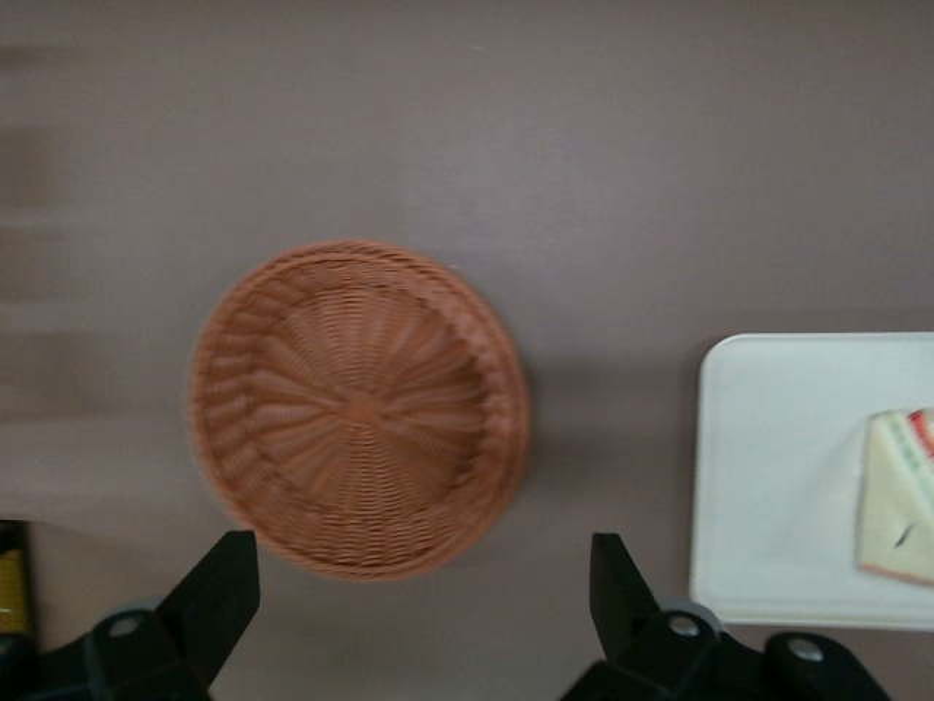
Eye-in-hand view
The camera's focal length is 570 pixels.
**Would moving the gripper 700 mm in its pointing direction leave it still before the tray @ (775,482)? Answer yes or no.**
no

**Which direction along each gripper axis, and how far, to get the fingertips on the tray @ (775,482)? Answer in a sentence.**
Measured from the fingertips in the tool frame, the tray @ (775,482) lies 285 mm to the right, 113 mm down and 322 mm forward.

